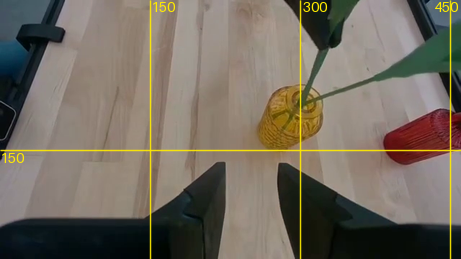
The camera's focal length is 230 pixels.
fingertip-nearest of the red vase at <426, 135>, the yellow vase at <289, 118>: yellow vase
